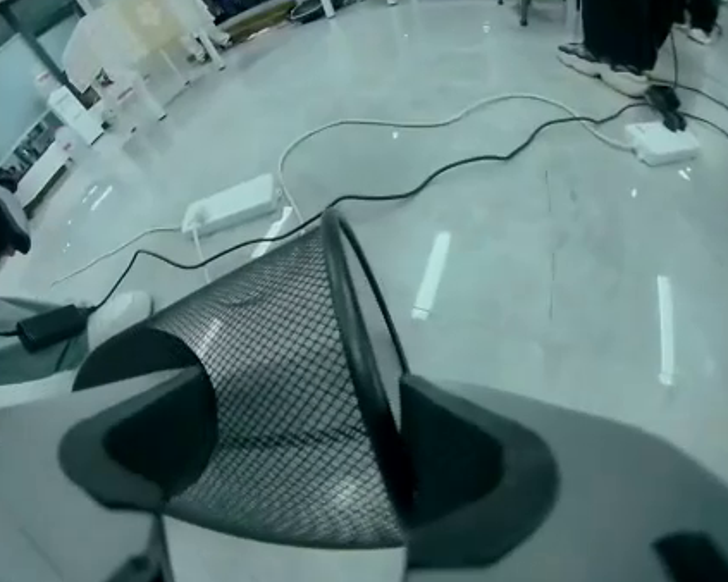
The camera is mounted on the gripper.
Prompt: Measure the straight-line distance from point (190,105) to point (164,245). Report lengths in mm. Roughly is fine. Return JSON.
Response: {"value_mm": 1237}

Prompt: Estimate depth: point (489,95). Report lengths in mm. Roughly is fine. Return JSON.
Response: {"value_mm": 503}

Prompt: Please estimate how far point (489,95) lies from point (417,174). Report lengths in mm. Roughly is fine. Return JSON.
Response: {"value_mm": 331}

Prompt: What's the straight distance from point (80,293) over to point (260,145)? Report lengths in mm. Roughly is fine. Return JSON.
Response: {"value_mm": 722}

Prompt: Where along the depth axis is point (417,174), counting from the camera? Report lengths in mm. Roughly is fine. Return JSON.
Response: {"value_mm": 431}

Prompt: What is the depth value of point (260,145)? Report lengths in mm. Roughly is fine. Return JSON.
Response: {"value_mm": 594}

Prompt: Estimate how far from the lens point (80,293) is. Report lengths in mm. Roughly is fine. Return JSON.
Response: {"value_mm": 493}

